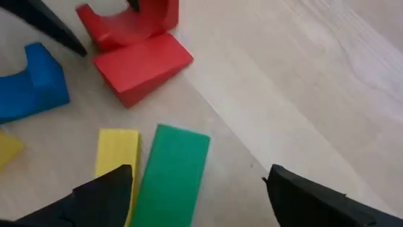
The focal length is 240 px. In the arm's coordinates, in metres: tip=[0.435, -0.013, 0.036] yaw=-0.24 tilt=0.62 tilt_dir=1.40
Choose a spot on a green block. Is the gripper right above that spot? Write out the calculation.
Green block: pixel (167, 186)
Spot straight below the gripper: (203, 175)
Error right in the image ≈ -0.018 m
Error up in the image ≈ -0.005 m
Image right, in the arm's axes = (cos(yaw), sin(yaw)) = (cos(-0.24), sin(-0.24)) = (0.971, -0.238)
Image up, in the arm's axes = (-sin(yaw), cos(yaw)) = (0.238, 0.971)
Move = error right × image right + error up × image up = -0.018 × (0.971, -0.238) + (-0.005) × (0.238, 0.971) = (-0.019, -0.001) m
New position = tip + move = (0.435, -0.013) + (-0.019, -0.001) = (0.416, -0.014) m
Length of the move = √((-0.019)² + (-0.001)²) = 0.019 m
Lined up (within 0.02 m)? 0.019 < 0.02, so yes
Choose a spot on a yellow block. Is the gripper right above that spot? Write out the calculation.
Yellow block: pixel (117, 151)
Spot straight below the gripper: (203, 175)
Error right in the image ≈ -0.050 m
Error up in the image ≈ 0.014 m
Image right, in the arm's axes = (cos(yaw), sin(yaw)) = (cos(-0.24), sin(-0.24)) = (0.971, -0.238)
Image up, in the arm's axes = (-sin(yaw), cos(yaw)) = (0.238, 0.971)
Move = error right × image right + error up × image up = -0.050 × (0.971, -0.238) + 0.014 × (0.238, 0.971) = (-0.045, 0.025) m
New position = tip + move = (0.435, -0.013) + (-0.045, 0.025) = (0.390, 0.012) m
Length of the move = √((-0.045)² + 0.025²) = 0.051 m
Lined up (within 0.02 m)? 0.051 ≥ 0.02, so no
